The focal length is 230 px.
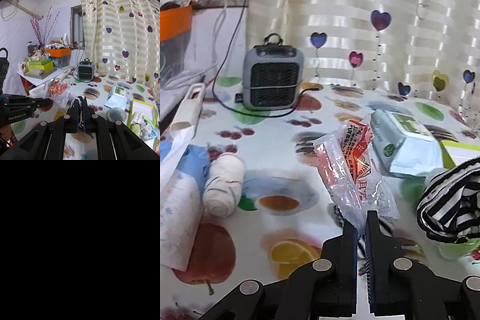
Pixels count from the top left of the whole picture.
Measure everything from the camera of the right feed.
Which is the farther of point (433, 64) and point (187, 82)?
point (433, 64)

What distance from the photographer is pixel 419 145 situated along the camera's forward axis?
1.129ft

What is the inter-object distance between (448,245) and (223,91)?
560mm

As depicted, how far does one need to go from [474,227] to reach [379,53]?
0.642m

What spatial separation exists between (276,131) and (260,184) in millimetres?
134

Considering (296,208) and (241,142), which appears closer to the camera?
(296,208)

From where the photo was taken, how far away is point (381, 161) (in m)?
0.395

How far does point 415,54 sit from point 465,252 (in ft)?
1.953

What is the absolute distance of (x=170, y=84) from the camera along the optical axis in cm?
54.2

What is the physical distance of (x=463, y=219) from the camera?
140 millimetres

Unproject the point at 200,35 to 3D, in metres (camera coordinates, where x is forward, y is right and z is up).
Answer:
(0.588, -0.392, 0.380)

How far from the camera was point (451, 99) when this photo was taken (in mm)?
697

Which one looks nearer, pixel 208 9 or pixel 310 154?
pixel 310 154

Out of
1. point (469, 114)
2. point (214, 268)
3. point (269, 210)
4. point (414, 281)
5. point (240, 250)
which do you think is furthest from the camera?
point (469, 114)

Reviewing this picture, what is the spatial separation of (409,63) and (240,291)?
0.729 meters

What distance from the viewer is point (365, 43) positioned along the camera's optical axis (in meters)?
0.616

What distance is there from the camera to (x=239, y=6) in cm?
55.5

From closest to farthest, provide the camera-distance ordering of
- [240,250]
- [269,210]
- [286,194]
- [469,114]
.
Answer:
[240,250]
[269,210]
[286,194]
[469,114]

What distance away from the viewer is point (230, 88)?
546 millimetres

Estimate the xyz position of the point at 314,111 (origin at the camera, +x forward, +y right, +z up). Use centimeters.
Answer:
(50.7, -1.3, 10.6)

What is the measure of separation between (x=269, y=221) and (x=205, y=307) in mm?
131

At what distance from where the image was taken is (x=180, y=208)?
203 millimetres

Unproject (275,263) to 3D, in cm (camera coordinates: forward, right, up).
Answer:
(23.5, -5.2, -11.1)
